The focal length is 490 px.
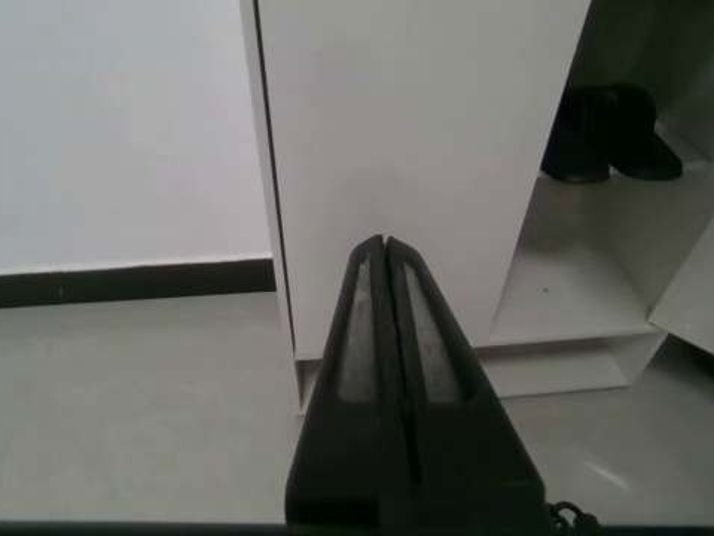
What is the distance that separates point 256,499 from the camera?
680 mm

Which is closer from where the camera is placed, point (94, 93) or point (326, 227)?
point (326, 227)

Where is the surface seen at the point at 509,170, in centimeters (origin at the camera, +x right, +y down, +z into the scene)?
(15.5, -9.9, 50.0)

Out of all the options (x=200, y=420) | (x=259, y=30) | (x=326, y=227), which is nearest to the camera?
(x=259, y=30)

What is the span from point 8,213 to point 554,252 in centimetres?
92.9

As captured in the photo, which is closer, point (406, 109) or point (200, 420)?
point (406, 109)

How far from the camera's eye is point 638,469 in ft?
2.408

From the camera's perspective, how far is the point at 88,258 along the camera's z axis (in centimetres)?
87.9

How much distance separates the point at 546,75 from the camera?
1.433 ft

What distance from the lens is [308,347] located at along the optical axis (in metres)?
0.634

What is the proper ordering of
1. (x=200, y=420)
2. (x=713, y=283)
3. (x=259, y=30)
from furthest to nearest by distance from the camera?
(x=200, y=420) → (x=713, y=283) → (x=259, y=30)

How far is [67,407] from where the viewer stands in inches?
30.70

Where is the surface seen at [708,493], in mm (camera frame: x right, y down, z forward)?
(513, 329, 713)

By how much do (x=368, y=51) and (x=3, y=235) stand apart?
2.529 feet

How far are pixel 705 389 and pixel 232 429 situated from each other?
2.633 feet

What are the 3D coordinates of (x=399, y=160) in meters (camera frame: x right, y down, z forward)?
(0.040, -0.104, 0.470)

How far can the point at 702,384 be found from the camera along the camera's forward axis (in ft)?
2.792

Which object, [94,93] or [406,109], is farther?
[94,93]

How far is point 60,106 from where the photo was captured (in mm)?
700

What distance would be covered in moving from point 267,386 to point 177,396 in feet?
0.486

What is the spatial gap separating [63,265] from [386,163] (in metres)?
0.710

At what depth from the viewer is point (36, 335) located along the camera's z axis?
87.7 centimetres

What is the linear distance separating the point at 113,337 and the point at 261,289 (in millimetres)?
282
